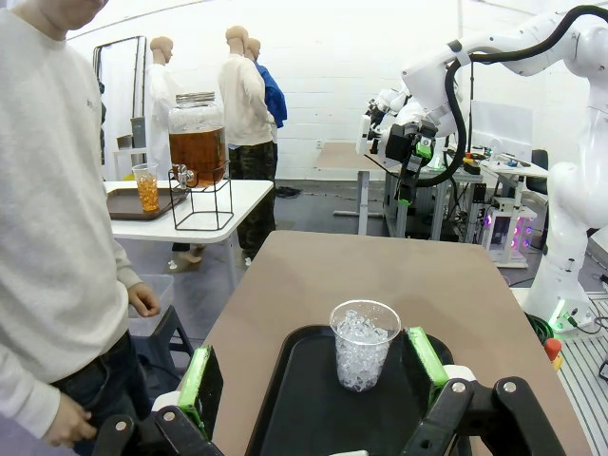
The actual distance between point column 545, row 294 and point column 420, row 111 is close to fifty-three centimetres.
From the look of it, point column 420, row 111 is sixty-eight centimetres from the camera.
Depth-wise, of point column 592, row 281 and point column 159, row 65, the nearer is point column 159, row 65.
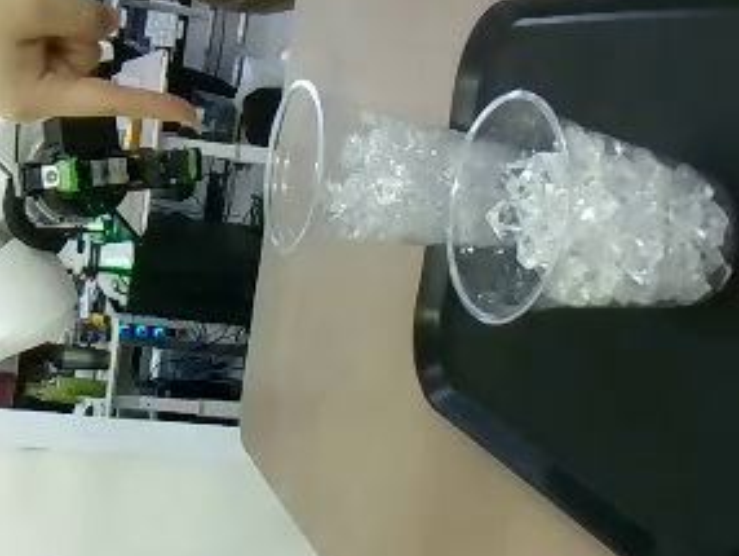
The actual distance between point column 639, row 324 and point column 440, row 386 is close to nineteen centimetres.
From the look of it, point column 468, row 254 is forty-one centimetres from the camera.
Depth-wise, of point column 342, row 9 and point column 9, row 471, the nearer is point column 342, row 9.
